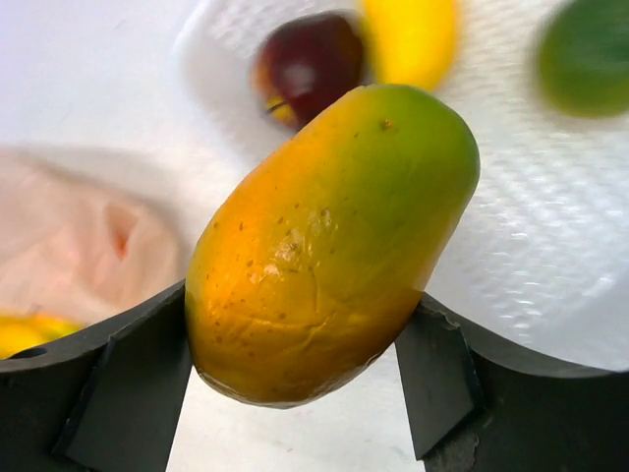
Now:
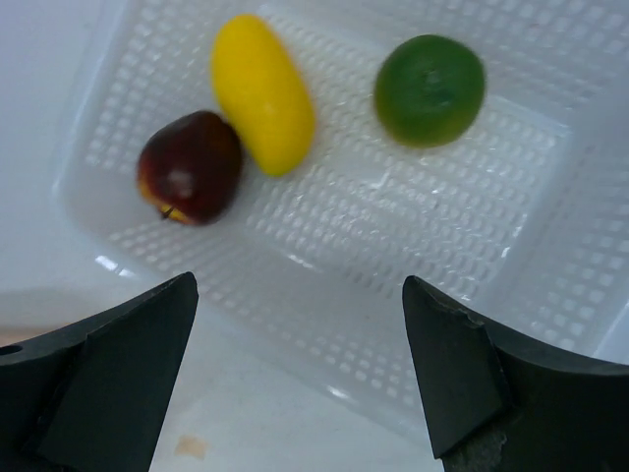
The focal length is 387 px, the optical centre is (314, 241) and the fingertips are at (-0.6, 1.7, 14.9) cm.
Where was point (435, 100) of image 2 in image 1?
[614, 55]
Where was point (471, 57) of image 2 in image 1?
out of view
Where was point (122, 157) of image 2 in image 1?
[244, 40]
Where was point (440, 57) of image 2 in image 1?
out of view
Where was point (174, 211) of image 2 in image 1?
[278, 109]
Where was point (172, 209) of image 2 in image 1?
[277, 106]
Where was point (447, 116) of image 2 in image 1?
[620, 80]
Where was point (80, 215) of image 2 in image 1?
[188, 84]
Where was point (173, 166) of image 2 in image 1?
[292, 63]
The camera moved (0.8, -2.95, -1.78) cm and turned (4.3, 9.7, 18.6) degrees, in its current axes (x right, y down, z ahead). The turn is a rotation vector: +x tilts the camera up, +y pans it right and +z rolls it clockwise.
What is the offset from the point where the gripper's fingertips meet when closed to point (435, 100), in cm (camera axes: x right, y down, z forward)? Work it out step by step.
In image 1: (614, 55)
Lens distortion: small
With the camera's turn undone = (614, 55) rotated by (-4.3, -9.7, -18.6) degrees = (455, 40)
Shift in y = 40 - 100 = -60 px
Pixels from centre = 40 - 241 = -201 px
Depth = (focal length * move down - pixels from centre * move ahead) / shift = (387 * (-2.95) - (-201) * (-1.78)) / (-60) = (-1141.65 - 357.78) / (-60) = -1499.43 / (-60) = 25.0 cm
Right of the camera = (x - centre x) * depth / focal length = (435 - 314) * 25.0 / 387 = 7.8 cm
Down from the camera = (y - centre y) * depth / focal length = (100 - 241) * 25.0 / 387 = -9.1 cm
From the fingertips = (right, down, depth) - fingertips = (7.8, -9.1, 25.0) - (-0.6, 1.7, 14.9) = (8.4, -10.8, 10.1) cm
Between the fingers? no
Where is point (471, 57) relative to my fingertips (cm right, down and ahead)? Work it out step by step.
In image 1: out of view, so can't triangulate
Depth by eye ~ 24.4 cm
Right of the camera ~ 10.0 cm
Down from the camera ~ -11.8 cm
From the fingertips = (right, down, depth) - fingertips = (10.0, -11.8, 24.4) - (-0.6, 1.7, 14.9) = (10.6, -13.5, 9.5) cm
Between the fingers? no
